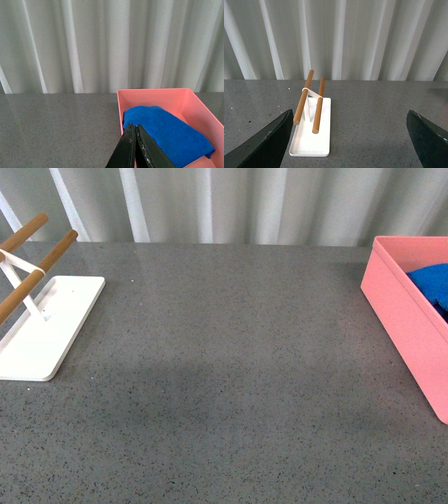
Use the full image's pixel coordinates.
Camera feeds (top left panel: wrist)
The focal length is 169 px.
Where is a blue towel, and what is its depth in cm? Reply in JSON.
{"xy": [168, 133], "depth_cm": 40.2}
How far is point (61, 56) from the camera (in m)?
0.69
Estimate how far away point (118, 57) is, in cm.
66.3
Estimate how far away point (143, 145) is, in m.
0.08
